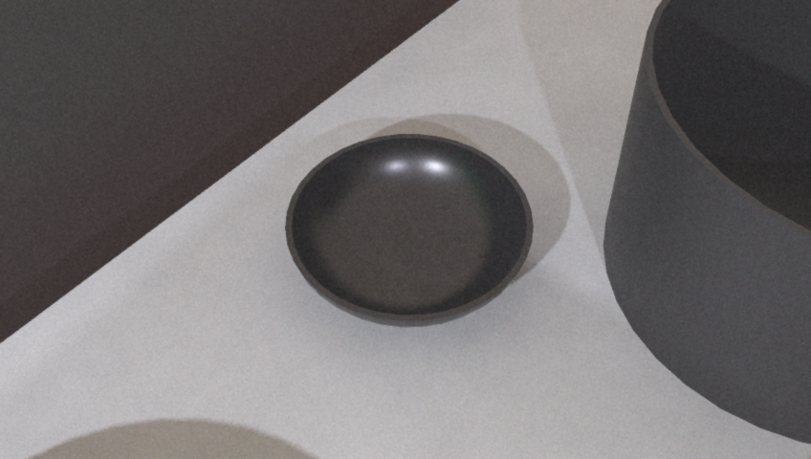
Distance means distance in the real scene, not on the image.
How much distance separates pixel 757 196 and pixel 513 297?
0.143 metres

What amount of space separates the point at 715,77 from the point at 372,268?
201 millimetres

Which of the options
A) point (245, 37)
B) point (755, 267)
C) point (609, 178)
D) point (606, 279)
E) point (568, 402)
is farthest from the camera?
point (245, 37)

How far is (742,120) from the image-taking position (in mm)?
480

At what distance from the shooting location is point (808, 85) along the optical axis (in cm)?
46.1

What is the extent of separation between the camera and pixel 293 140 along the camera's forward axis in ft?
1.587

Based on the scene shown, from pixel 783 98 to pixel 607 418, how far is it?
0.211 metres

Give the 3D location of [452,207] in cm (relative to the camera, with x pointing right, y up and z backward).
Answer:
(2.4, 1.1, -44.3)

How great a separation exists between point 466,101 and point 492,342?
0.535 feet

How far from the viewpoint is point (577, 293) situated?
416 mm

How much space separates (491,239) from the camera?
426mm

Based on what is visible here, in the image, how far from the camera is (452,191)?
445 mm

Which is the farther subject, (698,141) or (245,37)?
(245,37)

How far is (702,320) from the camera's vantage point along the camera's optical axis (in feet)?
1.152

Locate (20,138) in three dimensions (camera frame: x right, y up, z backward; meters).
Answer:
(-0.185, 0.044, -0.426)

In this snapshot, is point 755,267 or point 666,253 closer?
point 755,267

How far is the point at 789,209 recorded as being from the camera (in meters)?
0.444
